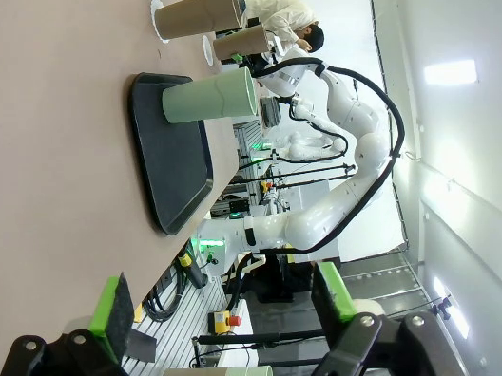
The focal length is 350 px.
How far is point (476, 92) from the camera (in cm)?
258.1
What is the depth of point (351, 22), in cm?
324.2
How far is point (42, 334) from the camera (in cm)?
23.8
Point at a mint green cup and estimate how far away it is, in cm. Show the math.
Pixel: (223, 95)
Endpoints: (207, 79), (211, 117)
Size in the image = sqrt((211 - 207)^2 + (117 - 79)^2) = 38 px
Actual size: about 6.6 cm
Distance = focal length * actual size / size in the image = 350 * 6.6 / 38 = 60.8 cm
